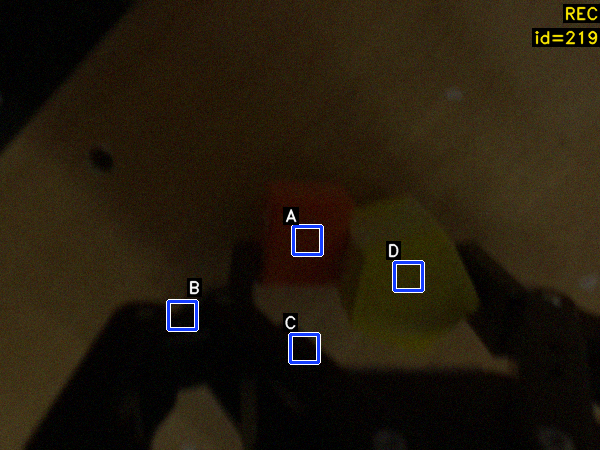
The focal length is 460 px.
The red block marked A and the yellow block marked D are 3.3 centimeters apart.
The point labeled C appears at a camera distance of 9.2 centimeters.
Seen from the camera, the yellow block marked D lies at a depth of 13.8 centimeters.
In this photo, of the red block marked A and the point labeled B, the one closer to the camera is the point labeled B.
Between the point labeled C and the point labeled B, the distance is 4.1 centimeters.
